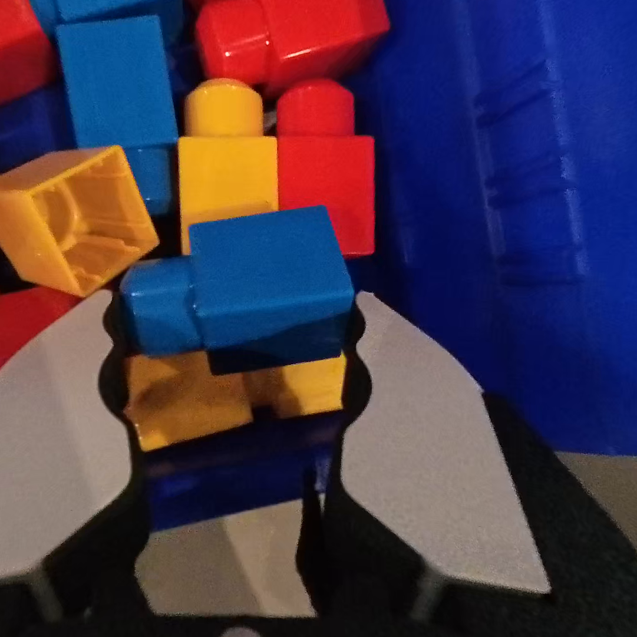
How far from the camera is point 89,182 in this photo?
125mm

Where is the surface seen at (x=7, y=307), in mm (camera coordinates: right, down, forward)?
(-96, -3, 131)

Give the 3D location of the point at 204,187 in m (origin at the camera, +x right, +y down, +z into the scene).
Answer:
(-0.038, -0.042, 0.148)

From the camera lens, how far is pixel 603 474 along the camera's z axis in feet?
0.753

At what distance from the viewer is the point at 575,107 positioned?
12.3 cm

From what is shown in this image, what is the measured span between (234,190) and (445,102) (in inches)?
2.79

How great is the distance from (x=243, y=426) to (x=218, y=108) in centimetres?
10.4

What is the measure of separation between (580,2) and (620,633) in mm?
121

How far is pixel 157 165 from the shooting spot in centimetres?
14.6

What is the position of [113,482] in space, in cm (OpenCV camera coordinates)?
(-3.2, 2.5, 6.8)

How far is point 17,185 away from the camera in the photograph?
110 millimetres

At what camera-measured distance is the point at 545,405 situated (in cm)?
14.9

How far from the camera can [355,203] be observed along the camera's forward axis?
0.162 m

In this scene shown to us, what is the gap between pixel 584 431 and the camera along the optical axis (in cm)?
13.9

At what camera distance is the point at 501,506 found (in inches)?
2.97
